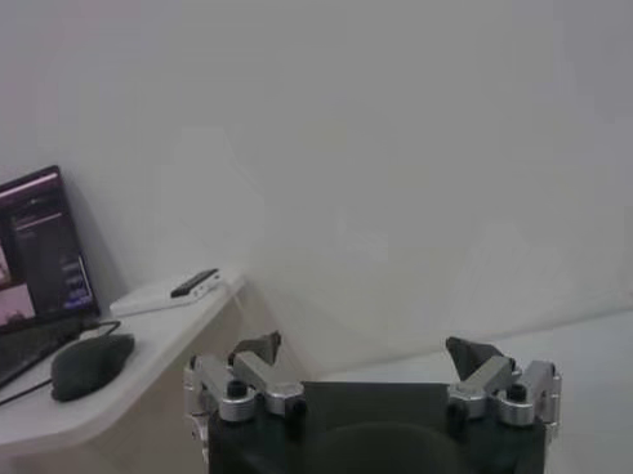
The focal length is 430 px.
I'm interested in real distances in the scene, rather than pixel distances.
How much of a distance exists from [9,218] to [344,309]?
56.8cm

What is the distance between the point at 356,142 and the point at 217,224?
0.250 metres

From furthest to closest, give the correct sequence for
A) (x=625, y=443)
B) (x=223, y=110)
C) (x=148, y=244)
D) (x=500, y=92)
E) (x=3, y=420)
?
(x=148, y=244)
(x=223, y=110)
(x=500, y=92)
(x=3, y=420)
(x=625, y=443)

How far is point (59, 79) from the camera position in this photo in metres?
0.663

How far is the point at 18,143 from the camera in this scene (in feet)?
2.330

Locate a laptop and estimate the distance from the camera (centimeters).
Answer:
(10,259), 73.8 centimeters

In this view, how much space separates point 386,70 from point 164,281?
0.473 meters

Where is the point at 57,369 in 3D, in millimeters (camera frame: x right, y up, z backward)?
(-255, -131, -436)

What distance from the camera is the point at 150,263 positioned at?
0.716m

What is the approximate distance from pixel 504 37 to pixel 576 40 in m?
0.086

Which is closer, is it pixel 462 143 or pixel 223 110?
pixel 462 143

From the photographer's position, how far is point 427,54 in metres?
0.537

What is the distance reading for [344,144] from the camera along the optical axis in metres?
0.591

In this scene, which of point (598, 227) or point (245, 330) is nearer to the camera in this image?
point (598, 227)

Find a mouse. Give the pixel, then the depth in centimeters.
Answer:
[92,365], 43.3 centimeters

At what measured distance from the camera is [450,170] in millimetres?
567

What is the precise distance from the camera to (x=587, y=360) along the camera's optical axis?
1.648ft

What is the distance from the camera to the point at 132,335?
50.7cm

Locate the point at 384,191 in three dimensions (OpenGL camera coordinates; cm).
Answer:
(9.7, 6.5, -59.6)
